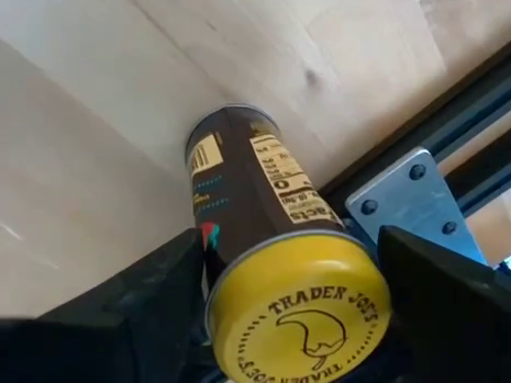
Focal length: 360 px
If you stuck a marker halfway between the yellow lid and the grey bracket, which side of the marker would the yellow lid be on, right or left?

Left.

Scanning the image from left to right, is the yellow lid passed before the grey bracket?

Yes.

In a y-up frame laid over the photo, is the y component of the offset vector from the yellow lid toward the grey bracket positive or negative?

Positive.

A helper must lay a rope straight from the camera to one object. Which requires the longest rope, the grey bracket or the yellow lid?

The grey bracket.

